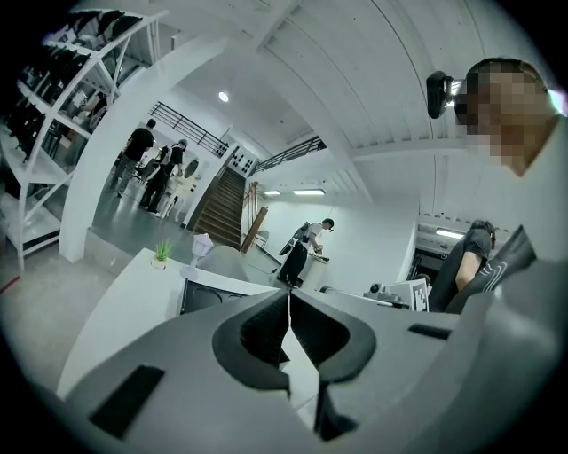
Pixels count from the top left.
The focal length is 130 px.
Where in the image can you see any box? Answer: 201,294
